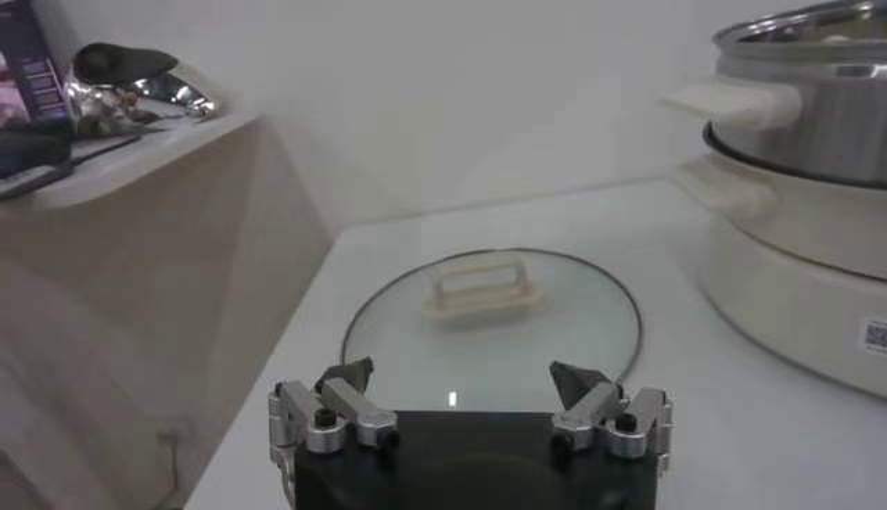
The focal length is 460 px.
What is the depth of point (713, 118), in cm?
27.8
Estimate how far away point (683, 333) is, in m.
0.39
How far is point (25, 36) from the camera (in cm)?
61.0
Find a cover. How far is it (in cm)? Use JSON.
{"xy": [492, 326], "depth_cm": 44.2}
